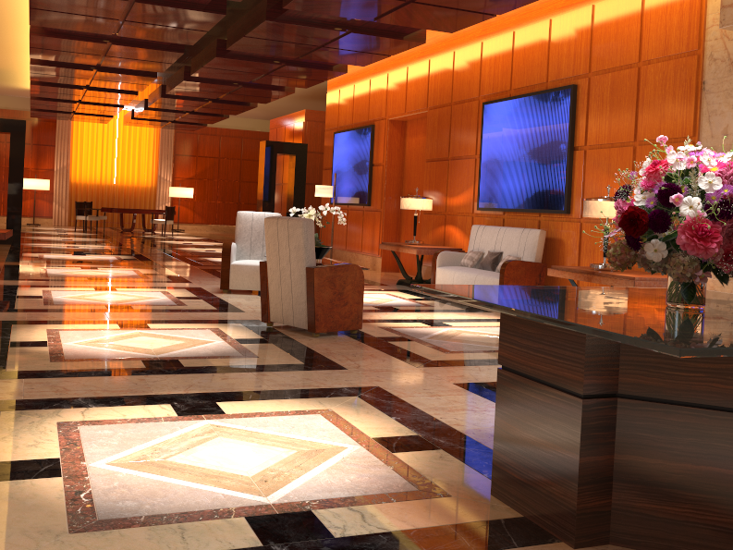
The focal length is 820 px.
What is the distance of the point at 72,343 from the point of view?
5.88 metres

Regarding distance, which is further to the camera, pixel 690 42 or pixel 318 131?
pixel 318 131

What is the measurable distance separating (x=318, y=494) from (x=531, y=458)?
2.58 feet

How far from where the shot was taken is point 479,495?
3142 mm

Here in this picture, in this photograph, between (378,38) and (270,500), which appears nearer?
(270,500)

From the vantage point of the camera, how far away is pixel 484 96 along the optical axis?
1097 cm

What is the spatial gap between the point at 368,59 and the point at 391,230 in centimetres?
333

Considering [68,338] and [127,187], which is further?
[127,187]

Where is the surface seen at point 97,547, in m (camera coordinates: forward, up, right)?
(2.52, -0.82, -0.81)

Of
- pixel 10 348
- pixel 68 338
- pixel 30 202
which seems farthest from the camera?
pixel 30 202

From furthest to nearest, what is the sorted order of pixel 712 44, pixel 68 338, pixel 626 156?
pixel 626 156
pixel 712 44
pixel 68 338

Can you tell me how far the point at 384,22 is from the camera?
9.52 meters

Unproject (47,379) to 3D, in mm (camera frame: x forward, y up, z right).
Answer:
(4708, -590, -1810)

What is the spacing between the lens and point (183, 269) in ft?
41.4

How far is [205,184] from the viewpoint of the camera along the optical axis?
95.8 ft

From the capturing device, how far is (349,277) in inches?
269

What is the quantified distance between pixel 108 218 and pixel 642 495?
2726cm

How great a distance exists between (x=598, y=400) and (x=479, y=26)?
9330 mm

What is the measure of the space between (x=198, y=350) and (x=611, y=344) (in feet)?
12.3

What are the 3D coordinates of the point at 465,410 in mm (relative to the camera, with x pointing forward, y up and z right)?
(4468, -730, 534)

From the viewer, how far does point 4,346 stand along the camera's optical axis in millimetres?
5640

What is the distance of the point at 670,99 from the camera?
772cm

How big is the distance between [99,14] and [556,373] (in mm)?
8833
